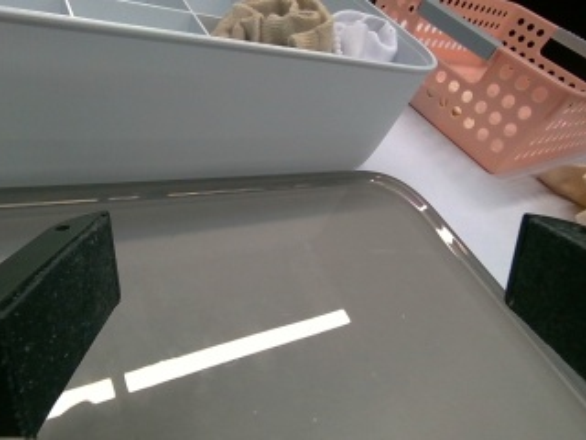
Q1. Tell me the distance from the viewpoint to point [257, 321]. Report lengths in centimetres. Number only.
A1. 15.7

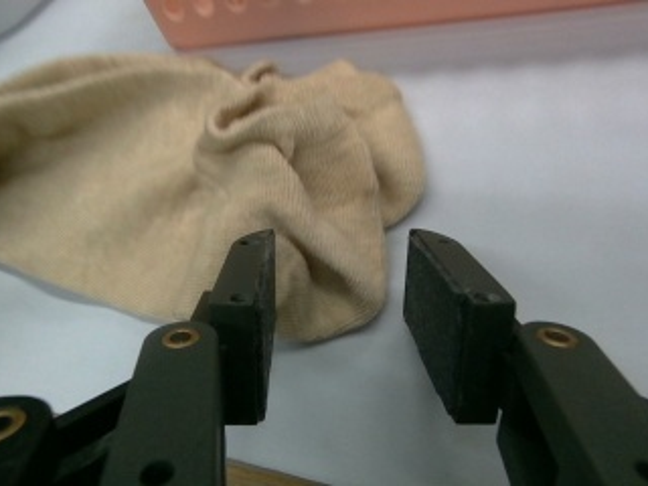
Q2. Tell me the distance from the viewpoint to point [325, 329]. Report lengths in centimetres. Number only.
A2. 9.9

